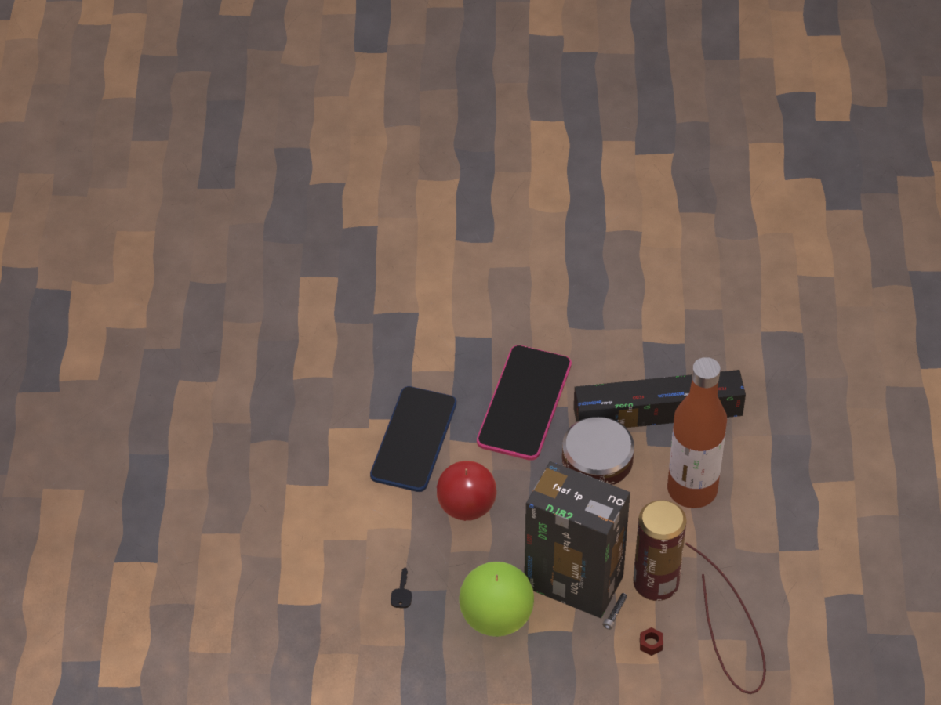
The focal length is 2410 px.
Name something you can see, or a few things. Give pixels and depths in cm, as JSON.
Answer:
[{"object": "can", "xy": [659, 550], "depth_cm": 267.2}]

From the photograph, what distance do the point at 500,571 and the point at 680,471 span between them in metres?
0.254

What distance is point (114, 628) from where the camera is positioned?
274.0cm

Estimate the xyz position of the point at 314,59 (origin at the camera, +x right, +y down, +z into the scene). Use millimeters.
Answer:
(-213, -401, 3300)

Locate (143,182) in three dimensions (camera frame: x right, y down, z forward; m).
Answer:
(-0.429, -0.223, 3.162)

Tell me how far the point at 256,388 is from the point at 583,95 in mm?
645

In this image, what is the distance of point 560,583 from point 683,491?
0.198 meters

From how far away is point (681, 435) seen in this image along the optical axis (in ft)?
8.996

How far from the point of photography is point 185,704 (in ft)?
8.789

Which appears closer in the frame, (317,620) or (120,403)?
(317,620)

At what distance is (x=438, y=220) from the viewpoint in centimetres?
311.8

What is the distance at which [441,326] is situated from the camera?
118.49 inches

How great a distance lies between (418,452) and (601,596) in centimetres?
31.2

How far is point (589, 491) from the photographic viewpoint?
2645 mm

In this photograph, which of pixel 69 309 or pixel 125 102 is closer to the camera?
pixel 69 309

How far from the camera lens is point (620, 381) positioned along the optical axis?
2.899m

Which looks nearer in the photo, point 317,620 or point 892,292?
point 317,620

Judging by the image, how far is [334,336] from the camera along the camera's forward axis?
3001 mm
